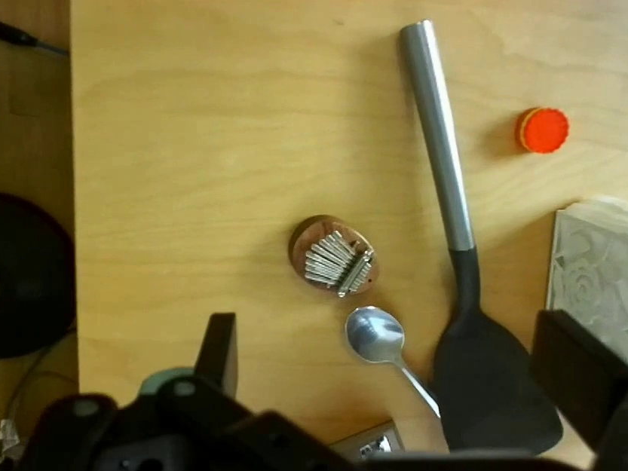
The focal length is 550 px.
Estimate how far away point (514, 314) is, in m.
0.451
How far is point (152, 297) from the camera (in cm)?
41.6
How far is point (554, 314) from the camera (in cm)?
14.7
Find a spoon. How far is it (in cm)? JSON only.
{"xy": [373, 329], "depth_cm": 42.1}
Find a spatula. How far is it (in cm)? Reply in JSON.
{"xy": [497, 411], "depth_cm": 46.5}
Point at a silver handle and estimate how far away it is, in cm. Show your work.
Pixel: (420, 45)
Edge pixels: (414, 24), (467, 250)
Size in the image = √((467 - 414)² + (250 - 24)²) = 232 px
Actual size ≈ 16.4 cm
Depth = focal length × actual size / size in the image = 550 × 16.4 / 232 = 38.9 cm
